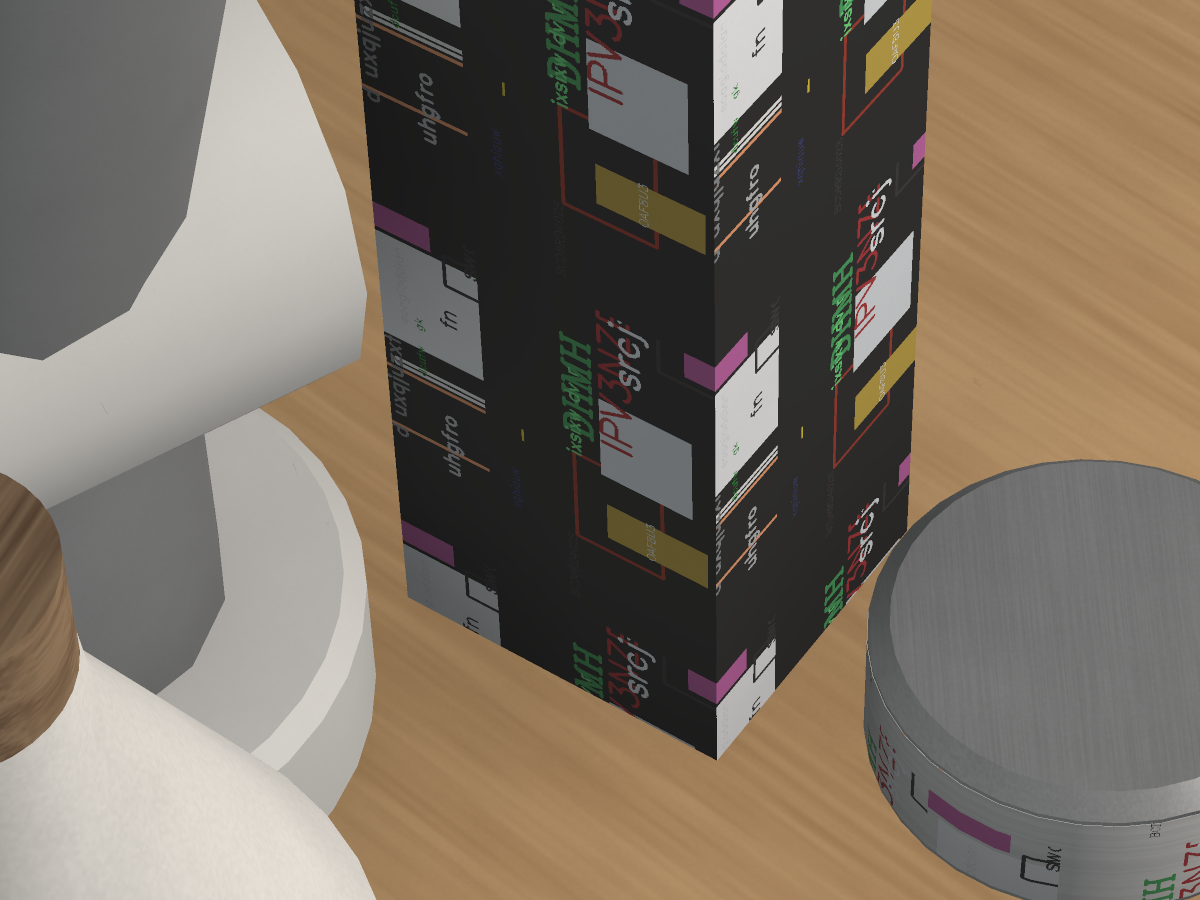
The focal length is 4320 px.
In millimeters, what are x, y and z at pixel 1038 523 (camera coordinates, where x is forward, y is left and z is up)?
(800, -81, -14)

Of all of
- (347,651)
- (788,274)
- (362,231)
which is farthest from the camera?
(362,231)

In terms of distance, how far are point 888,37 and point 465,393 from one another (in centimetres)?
10.6

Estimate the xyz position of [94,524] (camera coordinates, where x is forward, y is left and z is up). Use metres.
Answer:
(0.735, 0.086, -0.013)

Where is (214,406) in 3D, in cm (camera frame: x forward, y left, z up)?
(72.0, 6.4, 0.7)

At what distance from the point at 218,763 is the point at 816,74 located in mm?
257

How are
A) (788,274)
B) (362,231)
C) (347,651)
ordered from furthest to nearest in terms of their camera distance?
(362,231) → (347,651) → (788,274)

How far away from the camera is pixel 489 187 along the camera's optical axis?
73.1cm

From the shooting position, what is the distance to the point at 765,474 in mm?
767

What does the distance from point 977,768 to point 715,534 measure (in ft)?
0.206

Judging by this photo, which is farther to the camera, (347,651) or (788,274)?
(347,651)

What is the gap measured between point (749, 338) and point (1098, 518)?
0.100m

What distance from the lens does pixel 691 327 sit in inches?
28.45

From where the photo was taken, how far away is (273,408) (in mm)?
871

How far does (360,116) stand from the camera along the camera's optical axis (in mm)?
926

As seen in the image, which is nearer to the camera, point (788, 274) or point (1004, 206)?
point (788, 274)

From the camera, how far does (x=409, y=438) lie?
798 millimetres

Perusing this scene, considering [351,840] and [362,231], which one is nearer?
[351,840]

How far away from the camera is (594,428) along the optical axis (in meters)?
0.760

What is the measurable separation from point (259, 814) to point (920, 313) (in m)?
0.417

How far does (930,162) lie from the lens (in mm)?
912

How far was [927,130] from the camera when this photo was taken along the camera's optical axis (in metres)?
0.919

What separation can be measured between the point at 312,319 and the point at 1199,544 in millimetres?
182
